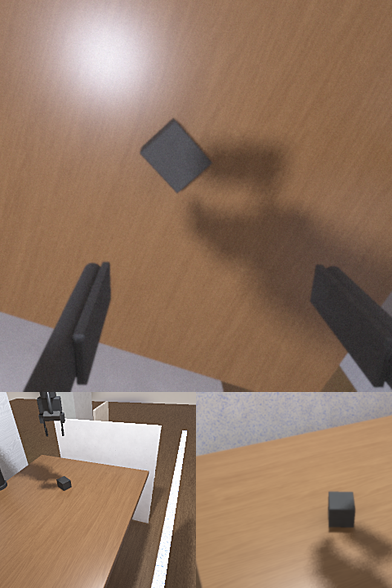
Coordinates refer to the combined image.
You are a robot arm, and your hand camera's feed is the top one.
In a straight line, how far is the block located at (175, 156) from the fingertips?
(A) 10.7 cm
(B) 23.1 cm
(B) 23.1 cm
